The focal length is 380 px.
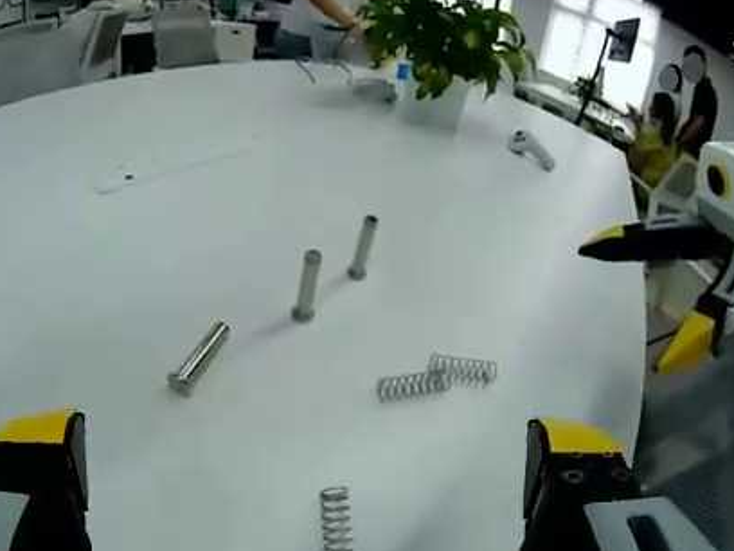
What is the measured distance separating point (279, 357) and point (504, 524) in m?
0.189

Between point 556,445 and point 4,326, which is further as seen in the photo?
point 4,326

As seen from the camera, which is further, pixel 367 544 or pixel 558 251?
pixel 558 251

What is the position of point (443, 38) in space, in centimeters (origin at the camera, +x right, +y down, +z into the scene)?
(17.0, -46.8, 65.1)

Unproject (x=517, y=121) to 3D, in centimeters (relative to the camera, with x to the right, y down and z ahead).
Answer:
(52.7, -50.7, 115.3)

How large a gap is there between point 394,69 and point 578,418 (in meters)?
1.560

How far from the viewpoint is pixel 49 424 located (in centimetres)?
7.5

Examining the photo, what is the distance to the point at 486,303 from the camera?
35.0 centimetres

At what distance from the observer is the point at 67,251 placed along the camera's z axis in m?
0.267

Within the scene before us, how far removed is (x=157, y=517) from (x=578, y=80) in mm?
4881

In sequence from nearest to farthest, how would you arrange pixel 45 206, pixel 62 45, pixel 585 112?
pixel 45 206
pixel 62 45
pixel 585 112

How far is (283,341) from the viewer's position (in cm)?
26.4

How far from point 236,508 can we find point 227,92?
804 millimetres

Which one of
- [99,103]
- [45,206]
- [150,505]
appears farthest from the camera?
[99,103]

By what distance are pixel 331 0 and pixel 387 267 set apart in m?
1.324

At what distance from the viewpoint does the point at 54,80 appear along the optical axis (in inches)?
28.11

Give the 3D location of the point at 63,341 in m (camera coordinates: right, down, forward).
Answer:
(-0.210, 0.052, 0.204)

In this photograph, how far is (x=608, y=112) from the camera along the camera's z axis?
8.440ft

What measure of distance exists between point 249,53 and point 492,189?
3.105 m

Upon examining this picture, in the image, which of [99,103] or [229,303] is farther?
[99,103]

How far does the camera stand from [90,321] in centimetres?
22.5

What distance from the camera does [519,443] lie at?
0.777 ft

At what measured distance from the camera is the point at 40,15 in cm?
275.4
